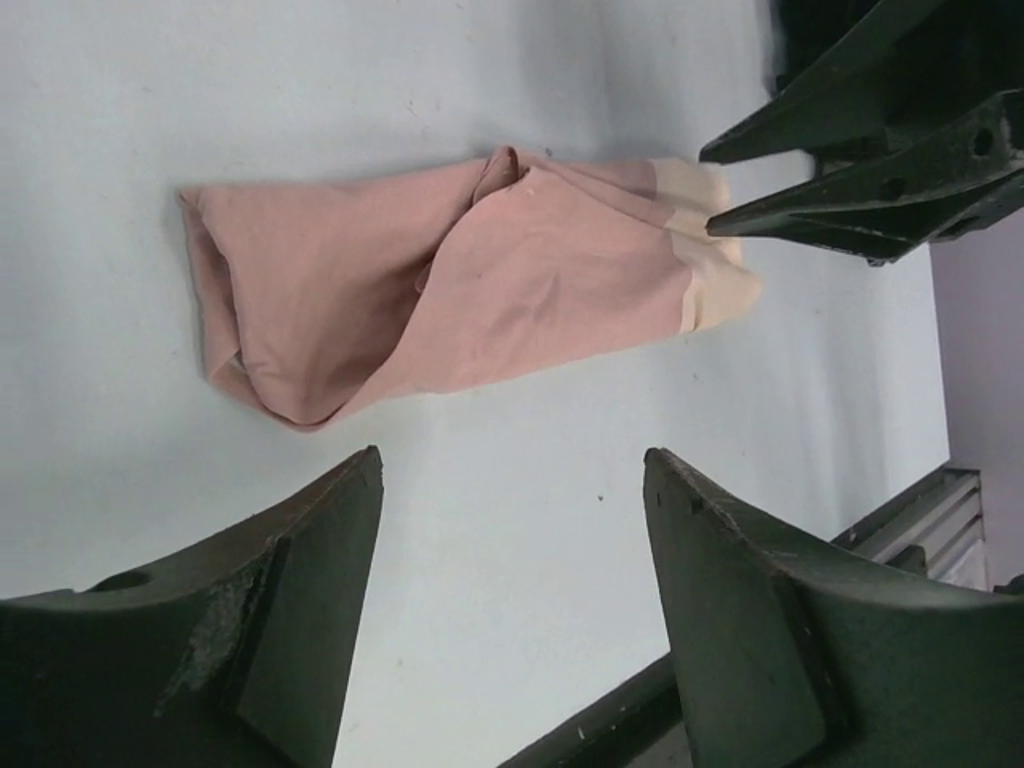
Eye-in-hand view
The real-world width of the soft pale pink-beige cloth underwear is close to 8.3 centimetres.
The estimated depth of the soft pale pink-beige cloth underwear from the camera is 22.3 centimetres.
